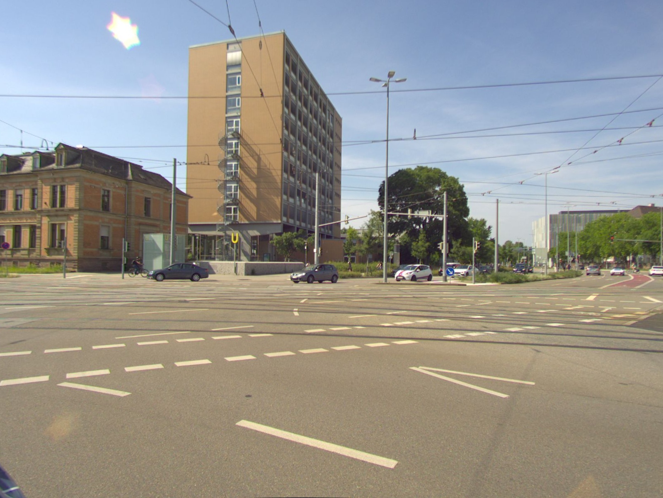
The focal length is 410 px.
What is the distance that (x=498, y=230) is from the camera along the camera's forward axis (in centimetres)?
3813

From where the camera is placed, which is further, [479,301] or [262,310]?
[479,301]

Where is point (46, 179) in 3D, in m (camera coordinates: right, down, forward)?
(-31.51, -7.45, 43.71)

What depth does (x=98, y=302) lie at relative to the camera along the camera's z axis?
1446 centimetres

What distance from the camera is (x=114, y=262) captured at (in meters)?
47.2

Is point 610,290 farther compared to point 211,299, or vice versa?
point 610,290

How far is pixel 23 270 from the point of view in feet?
127

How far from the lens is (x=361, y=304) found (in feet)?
49.7

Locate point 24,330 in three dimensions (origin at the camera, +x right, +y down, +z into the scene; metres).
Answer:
(-6.39, 1.66, 8.22)

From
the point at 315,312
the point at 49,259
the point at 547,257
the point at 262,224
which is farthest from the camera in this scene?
the point at 262,224

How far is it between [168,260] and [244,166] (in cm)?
2923

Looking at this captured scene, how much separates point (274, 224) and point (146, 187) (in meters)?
21.5

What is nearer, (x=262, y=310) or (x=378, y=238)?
(x=262, y=310)

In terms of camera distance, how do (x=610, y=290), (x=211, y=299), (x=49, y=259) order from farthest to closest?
(x=49, y=259)
(x=610, y=290)
(x=211, y=299)

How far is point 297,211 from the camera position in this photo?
75507 millimetres

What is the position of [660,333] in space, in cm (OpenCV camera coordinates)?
(745, 185, 992)

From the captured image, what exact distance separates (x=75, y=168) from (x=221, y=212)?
1032 inches

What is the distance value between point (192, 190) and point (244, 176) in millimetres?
10074

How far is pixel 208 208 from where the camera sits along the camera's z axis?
69.8 meters

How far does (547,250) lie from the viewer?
48.1m

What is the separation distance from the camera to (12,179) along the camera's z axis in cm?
4593

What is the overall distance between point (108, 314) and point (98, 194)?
132 feet

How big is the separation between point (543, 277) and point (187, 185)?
5569cm
